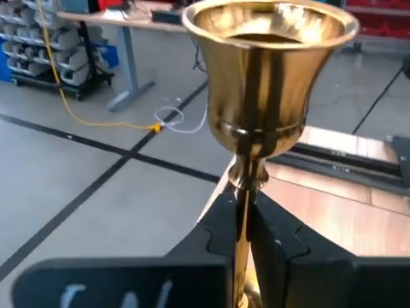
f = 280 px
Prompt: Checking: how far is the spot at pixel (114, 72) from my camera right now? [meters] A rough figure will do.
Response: Around 3.1 m.

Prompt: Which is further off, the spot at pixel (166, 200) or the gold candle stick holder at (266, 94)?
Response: The spot at pixel (166, 200) is deeper.

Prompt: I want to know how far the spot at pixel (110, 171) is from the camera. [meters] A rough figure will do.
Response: It's about 1.9 m away.

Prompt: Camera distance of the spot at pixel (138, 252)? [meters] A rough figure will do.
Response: 1.4 m.

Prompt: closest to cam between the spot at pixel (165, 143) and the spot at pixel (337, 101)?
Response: The spot at pixel (165, 143) is nearer the lens.

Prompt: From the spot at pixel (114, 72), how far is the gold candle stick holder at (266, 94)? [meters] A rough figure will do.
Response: Straight line: 3.3 m.

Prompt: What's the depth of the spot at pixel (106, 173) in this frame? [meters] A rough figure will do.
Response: Its depth is about 1.9 m.

